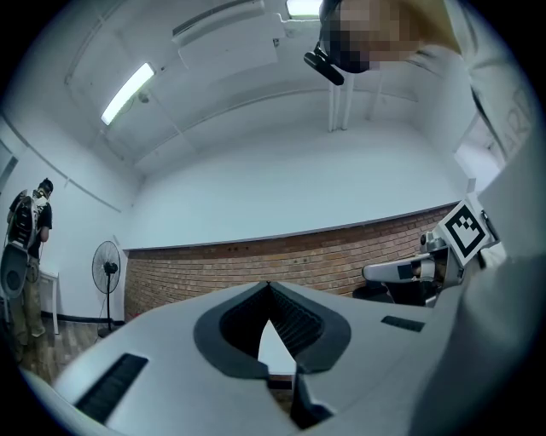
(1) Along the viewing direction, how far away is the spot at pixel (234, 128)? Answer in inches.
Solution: Around 72.4 in.
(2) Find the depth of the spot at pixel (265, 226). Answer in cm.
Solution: It's about 119.7 cm away.
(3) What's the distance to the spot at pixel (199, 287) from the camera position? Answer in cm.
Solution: Roughly 121.2 cm.
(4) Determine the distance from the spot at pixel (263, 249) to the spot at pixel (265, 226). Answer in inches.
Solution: Around 9.6 in, point to point.
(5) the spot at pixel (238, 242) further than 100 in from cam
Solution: no
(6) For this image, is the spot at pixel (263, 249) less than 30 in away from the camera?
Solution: no
